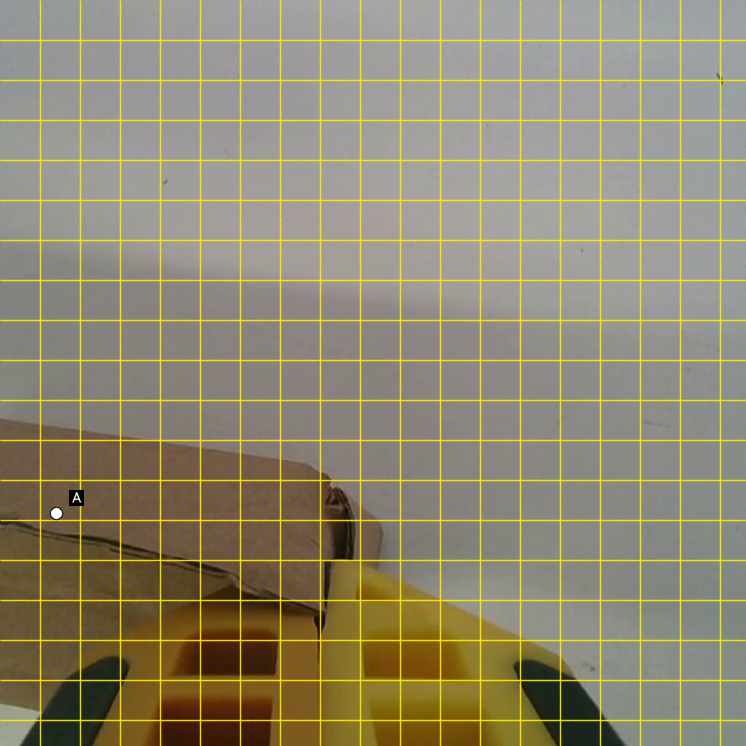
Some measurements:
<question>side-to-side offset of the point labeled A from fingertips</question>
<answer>4.3 cm left</answer>
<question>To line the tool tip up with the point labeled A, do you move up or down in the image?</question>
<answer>Up</answer>
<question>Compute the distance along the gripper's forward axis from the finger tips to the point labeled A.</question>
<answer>Approximately 0.8 cm</answer>
